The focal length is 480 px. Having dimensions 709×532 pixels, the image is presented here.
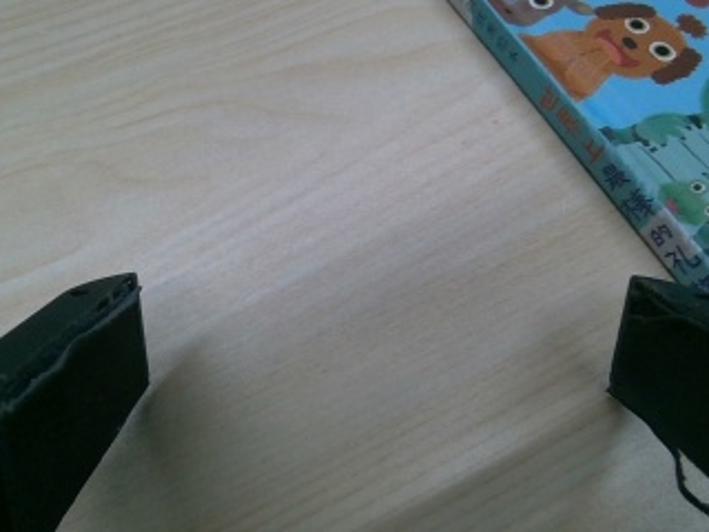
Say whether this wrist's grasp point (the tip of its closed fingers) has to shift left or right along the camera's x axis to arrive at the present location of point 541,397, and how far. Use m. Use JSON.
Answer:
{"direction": "right", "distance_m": 0.035}

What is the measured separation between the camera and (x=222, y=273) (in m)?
0.11

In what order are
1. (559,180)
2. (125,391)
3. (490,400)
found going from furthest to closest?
1. (559,180)
2. (490,400)
3. (125,391)

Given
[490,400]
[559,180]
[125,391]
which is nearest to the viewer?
[125,391]

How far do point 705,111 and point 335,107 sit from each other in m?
0.10

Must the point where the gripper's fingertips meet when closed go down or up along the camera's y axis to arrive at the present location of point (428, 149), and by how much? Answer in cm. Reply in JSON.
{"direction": "up", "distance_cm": 3.8}

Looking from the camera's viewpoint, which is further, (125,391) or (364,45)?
(364,45)

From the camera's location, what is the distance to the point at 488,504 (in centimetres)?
9.5

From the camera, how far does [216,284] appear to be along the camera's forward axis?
0.11 metres

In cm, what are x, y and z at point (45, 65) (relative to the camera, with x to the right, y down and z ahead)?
(-9.4, -6.1, 14.2)

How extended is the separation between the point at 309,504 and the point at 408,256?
58 mm

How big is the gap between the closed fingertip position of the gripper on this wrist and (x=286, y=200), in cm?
3.4

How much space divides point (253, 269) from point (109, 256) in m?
0.04

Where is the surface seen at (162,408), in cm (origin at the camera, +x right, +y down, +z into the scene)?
(-4.2, 3.1, 10.2)

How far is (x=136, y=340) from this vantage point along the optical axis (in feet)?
0.26

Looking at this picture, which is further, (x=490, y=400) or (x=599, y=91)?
(x=599, y=91)

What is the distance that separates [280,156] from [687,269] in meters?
0.10

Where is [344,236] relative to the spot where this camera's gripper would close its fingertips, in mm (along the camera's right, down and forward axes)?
(-7, -15, 4)

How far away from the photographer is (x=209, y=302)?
11.2 cm

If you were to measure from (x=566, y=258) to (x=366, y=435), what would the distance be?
0.06 meters

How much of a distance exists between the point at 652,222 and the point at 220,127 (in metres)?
0.11

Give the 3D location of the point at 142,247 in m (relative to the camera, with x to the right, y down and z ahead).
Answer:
(-0.053, -0.005, 0.117)

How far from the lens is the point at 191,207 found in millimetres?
122

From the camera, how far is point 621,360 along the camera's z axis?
86 millimetres

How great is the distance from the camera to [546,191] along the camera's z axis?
12.2 centimetres

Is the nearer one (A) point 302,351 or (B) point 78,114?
(A) point 302,351

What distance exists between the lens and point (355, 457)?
98 millimetres
